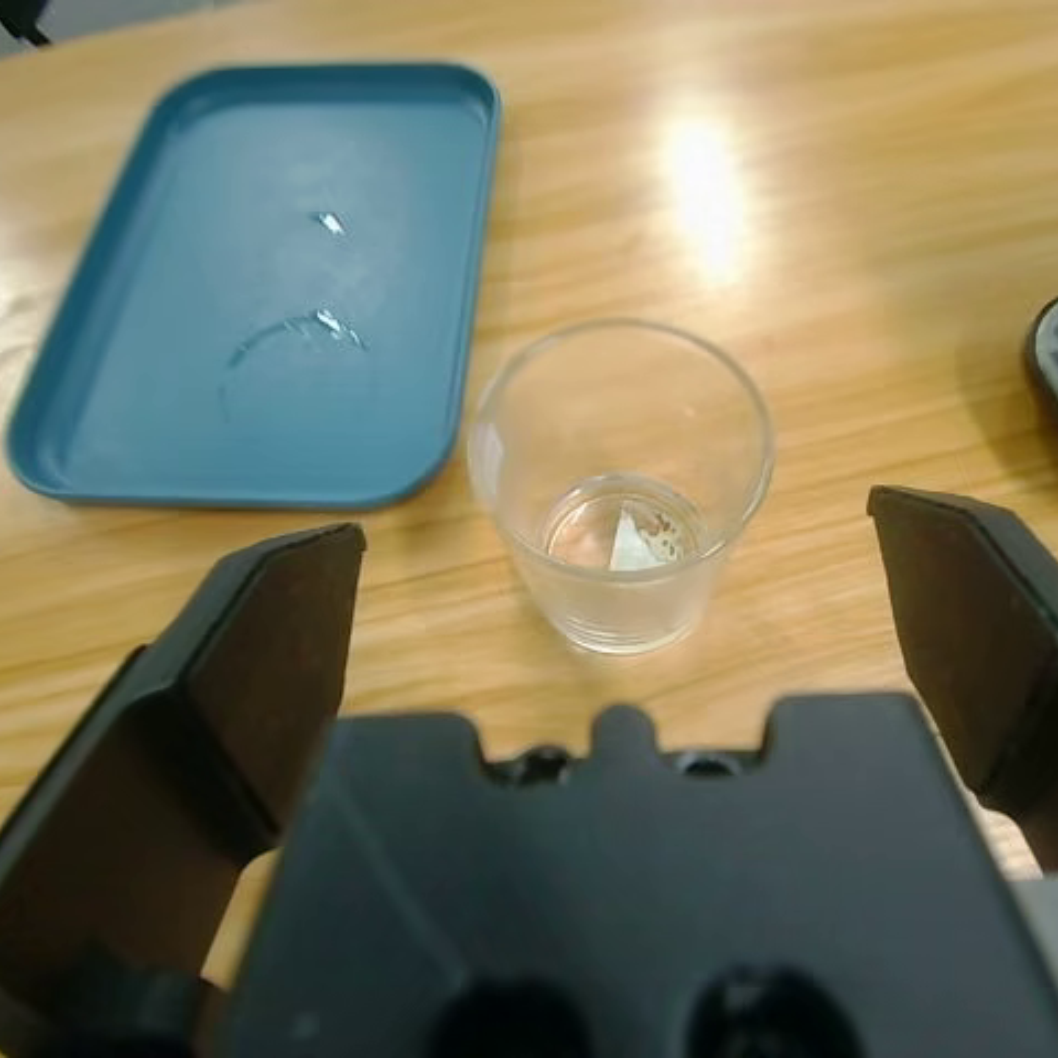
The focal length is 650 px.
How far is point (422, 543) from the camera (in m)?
0.23
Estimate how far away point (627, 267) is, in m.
0.28
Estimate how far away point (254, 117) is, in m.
0.32
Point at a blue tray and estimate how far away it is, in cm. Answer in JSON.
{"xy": [256, 347], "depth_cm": 26.6}
